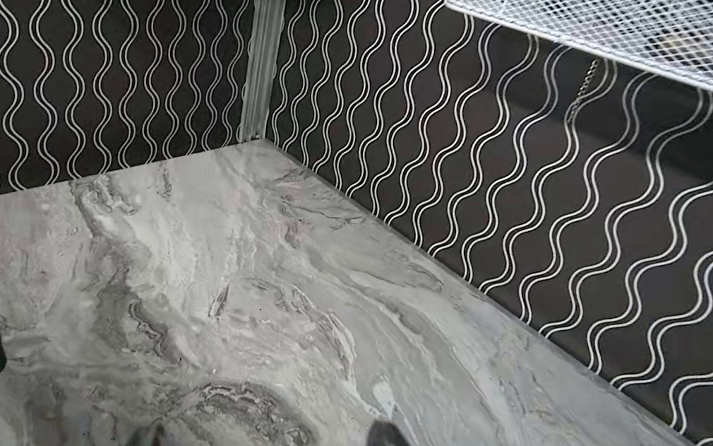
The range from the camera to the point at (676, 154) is 52.9cm.
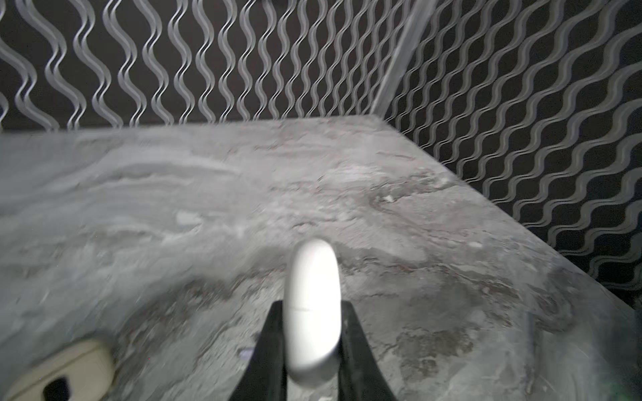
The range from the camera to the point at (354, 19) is 56.7cm.
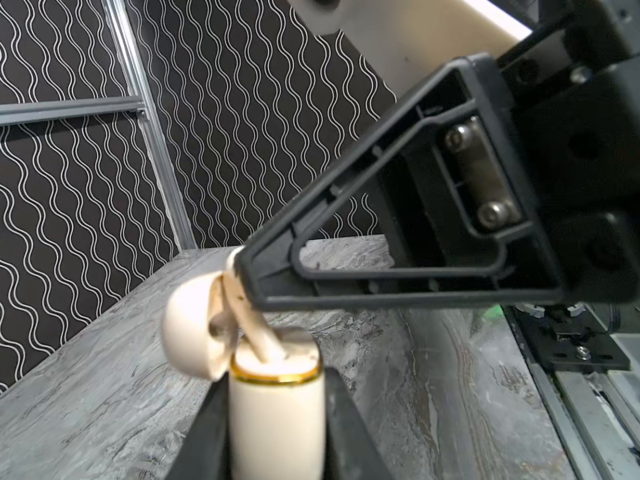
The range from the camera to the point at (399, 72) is 13.3cm.
